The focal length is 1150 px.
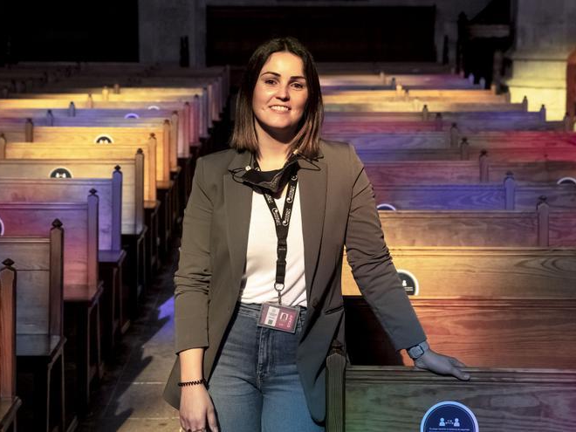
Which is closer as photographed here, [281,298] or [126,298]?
[281,298]

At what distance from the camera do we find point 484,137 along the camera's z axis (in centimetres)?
797

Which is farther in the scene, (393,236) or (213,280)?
(393,236)

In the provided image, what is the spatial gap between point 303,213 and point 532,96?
12.8 meters

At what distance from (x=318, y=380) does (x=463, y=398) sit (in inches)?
13.3

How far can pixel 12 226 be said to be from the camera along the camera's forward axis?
18.0ft

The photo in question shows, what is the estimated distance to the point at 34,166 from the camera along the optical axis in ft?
22.1

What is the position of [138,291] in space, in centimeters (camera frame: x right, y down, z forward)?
(-92, 47, 706)

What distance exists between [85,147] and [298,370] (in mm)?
4926

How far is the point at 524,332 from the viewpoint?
367cm

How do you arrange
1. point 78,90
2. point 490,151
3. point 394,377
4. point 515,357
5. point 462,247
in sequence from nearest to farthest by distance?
point 394,377 < point 515,357 < point 462,247 < point 490,151 < point 78,90

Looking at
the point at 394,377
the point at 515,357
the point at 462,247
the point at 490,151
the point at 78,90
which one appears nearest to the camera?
the point at 394,377

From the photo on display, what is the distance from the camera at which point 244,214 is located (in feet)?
8.90

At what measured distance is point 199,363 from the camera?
2682 millimetres

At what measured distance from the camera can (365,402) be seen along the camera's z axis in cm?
263

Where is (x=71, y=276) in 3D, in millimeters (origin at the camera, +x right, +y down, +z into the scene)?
(-1053, 293, 5564)

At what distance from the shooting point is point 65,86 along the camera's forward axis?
43.1 ft

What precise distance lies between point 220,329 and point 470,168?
14.0 feet

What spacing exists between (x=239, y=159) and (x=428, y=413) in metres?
0.76

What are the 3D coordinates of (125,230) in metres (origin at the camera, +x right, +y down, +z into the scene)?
(-0.98, 0.09, 6.87)

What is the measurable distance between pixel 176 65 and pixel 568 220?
56.7 ft

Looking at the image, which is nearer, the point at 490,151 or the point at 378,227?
the point at 378,227

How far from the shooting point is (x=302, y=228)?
2719 mm
